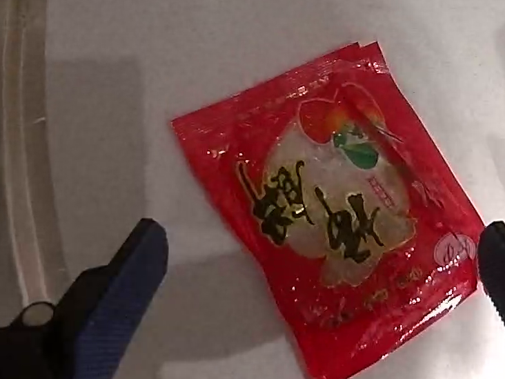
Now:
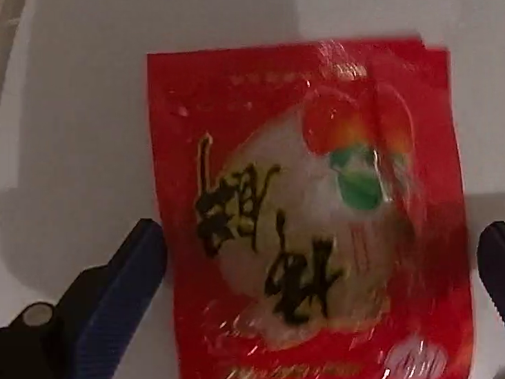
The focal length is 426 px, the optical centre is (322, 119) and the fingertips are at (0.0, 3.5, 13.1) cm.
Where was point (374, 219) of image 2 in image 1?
[379, 168]
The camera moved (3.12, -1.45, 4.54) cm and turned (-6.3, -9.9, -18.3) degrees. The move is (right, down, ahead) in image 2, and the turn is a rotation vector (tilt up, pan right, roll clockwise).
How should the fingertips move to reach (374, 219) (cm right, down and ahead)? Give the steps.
Match in image 1: (379, 168)
Lens distortion: small
Without the rotation = (379, 168) rotated by (6.3, 9.9, 18.3) degrees = (443, 150)
Shift in x = 443 - 374 = 69 px
Pixels from centre = 443 - 322 = 121 px
Depth = (focal length · move right - pixels from centre · move ahead) / shift = (426 · 3.12 - 121 · 4.54) / 69 = (1329.12 - 549.34) / 69 = 779.78 / 69 = 11.3 cm
Right of the camera = (x - centre x) · depth / focal length = (374 - 322) · 11.3 / 426 = 1.4 cm
Down from the camera = (y - centre y) · depth / focal length = (219 - 119) · 11.3 / 426 = 2.7 cm
Offset = (right, down, depth) - fingertips = (1.4, 2.7, 11.3) - (0.0, 3.5, 13.1) = (1.4, -0.8, -1.8) cm
Between the fingers? maybe
